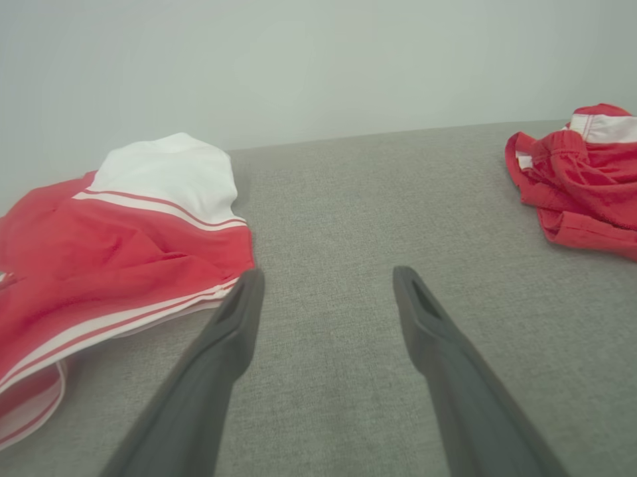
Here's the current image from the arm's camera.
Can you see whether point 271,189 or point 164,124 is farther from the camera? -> point 164,124
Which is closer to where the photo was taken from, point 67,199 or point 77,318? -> point 77,318
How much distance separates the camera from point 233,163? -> 378 mm
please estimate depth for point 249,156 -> 391 mm
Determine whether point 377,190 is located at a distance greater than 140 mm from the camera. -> yes
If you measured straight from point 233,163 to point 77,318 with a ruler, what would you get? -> 243 mm
